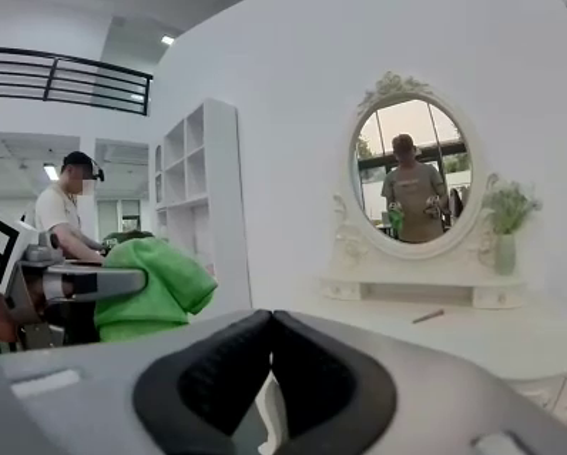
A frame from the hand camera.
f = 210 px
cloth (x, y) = (150,284)
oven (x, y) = No oven in view.
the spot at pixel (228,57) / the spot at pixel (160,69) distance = 1.97 m.
